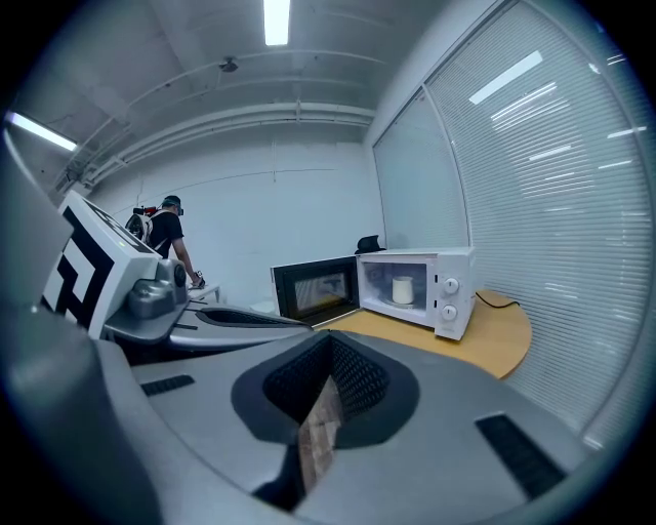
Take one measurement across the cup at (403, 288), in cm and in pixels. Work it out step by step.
Actual span ≈ 10.9 cm
Edge pixels: (403, 276), (403, 304)
Apparent span = 304 - 276 = 28 px
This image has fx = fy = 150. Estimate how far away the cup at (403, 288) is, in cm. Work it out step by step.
Distance = focal length * actual span / apparent span = 150 * 10.9 / 28 = 58.4 cm
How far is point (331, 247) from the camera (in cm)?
212.5
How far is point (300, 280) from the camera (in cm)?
54.4
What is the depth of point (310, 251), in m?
2.08
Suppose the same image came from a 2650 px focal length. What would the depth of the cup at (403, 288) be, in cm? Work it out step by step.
Distance = focal length * actual span / apparent span = 2650 * 10.9 / 28 = 1031.6 cm
